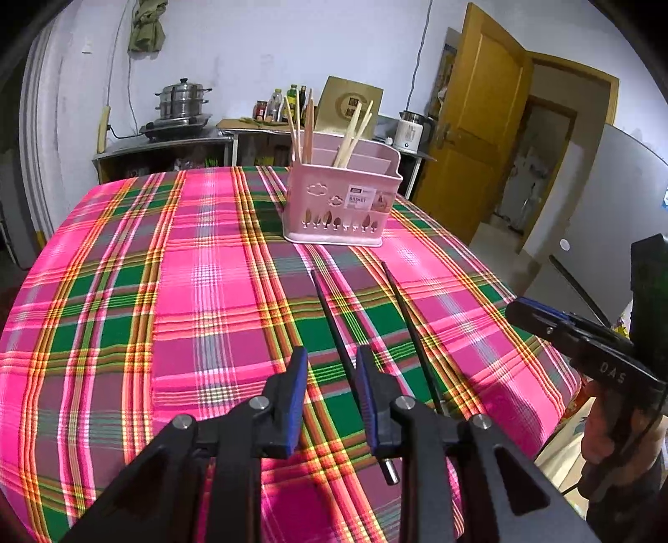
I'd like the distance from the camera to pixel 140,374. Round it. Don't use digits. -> Sixteen centimetres.
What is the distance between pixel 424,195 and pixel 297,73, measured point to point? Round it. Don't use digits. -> One hundred thirteen centimetres.
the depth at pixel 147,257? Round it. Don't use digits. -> Twenty-six centimetres.
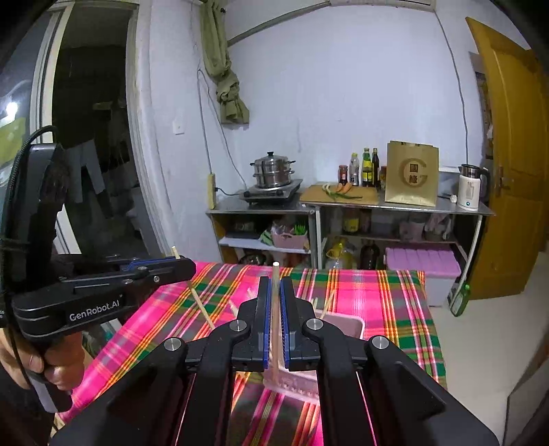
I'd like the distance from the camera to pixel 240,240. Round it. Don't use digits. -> One hundred forty-eight centimetres.
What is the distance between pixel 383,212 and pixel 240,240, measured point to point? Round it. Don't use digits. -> One hundred two centimetres.
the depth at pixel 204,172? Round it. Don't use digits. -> One hundred thirty-two centimetres.
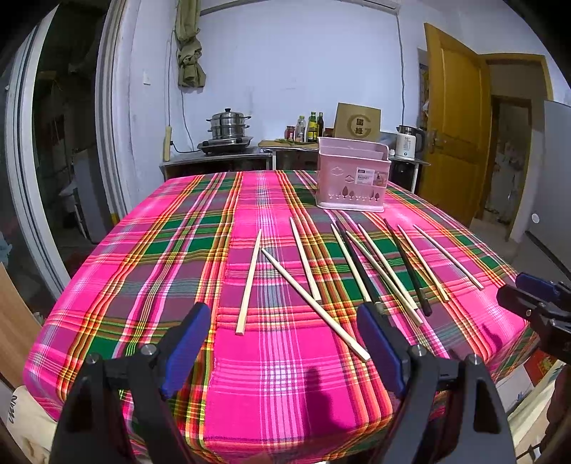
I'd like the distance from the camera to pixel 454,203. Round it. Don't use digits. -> One hundred forty-eight centimetres.
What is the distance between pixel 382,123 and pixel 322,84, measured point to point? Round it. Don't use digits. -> Fifty-nine centimetres.
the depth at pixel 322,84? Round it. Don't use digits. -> One hundred thirty-seven centimetres.
